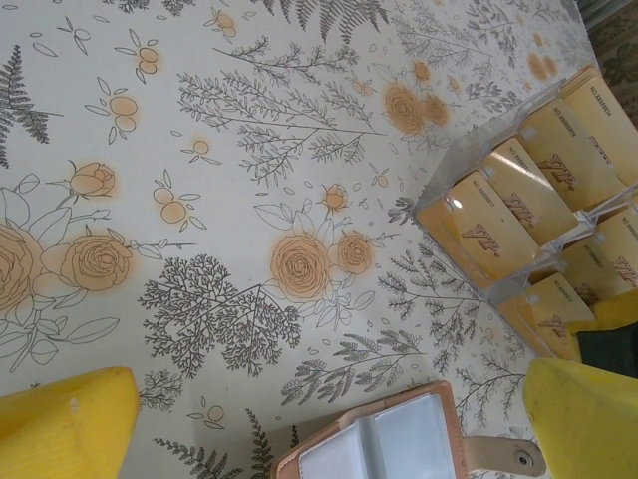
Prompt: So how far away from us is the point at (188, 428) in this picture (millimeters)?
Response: 179

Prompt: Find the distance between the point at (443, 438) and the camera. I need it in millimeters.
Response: 246

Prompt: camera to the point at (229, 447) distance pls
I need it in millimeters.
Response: 186

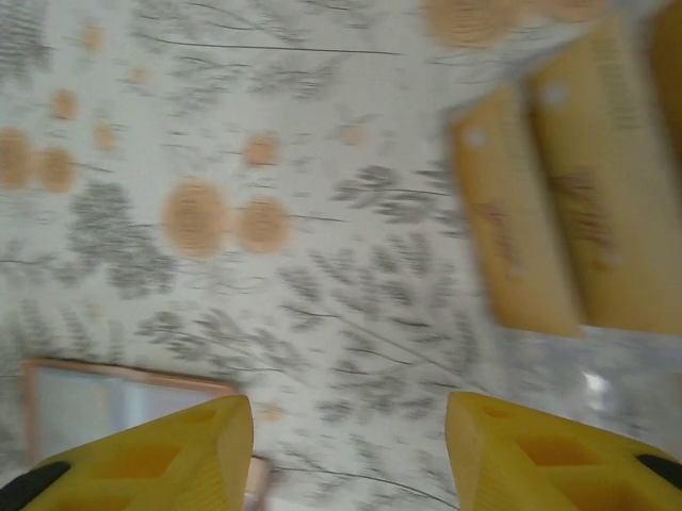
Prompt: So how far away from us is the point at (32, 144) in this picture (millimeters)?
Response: 261

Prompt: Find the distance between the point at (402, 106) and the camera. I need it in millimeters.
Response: 189

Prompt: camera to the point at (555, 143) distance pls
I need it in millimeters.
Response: 128

